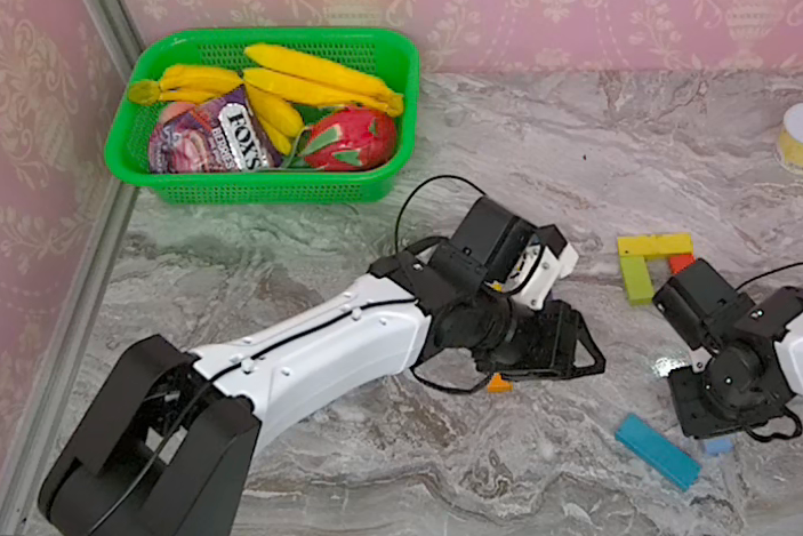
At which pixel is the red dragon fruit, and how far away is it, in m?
(345, 138), 1.048 m
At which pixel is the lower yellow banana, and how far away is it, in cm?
(280, 125), 111.3 cm
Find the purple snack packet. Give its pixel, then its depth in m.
(225, 136), 1.074 m
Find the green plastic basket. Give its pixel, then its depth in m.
(130, 141), 1.072 m
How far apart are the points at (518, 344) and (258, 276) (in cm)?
42.0
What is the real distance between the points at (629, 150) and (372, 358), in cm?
64.4
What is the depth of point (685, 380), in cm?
83.0
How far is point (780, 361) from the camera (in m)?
0.642
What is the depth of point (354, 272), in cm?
103.3
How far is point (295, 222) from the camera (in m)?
1.077
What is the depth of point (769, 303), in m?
0.688
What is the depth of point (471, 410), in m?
0.923
